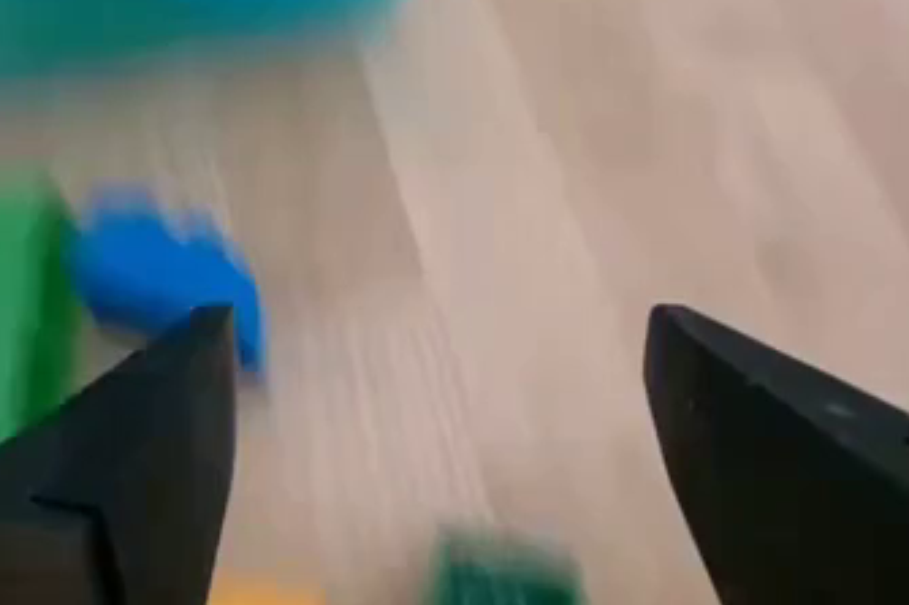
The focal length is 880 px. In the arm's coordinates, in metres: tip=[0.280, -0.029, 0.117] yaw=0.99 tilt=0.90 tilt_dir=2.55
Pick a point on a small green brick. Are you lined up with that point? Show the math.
Small green brick: at (506, 603)
Where the gripper would land, going straight down: (406, 522)
Offset right in the image ≈ 0.018 m
Offset up in the image ≈ -0.019 m
Image right, in the arm's axes = (cos(yaw), sin(yaw)) = (cos(0.99), sin(0.99)) = (0.549, 0.836)
Image up, in the arm's axes = (-sin(yaw), cos(yaw)) = (-0.836, 0.549)
Move = offset right · image right + offset up · image up = 0.018 · (0.549, 0.836) + (-0.019) · (-0.836, 0.549) = (0.026, 0.005) m
New position = tip + move = (0.280, -0.029) + (0.026, 0.005) = (0.306, -0.024) m
Length of the move = √(0.026² + 0.005²) = 0.026 m
Lined up (within 0.02 m)? 0.026 ≥ 0.02, so no
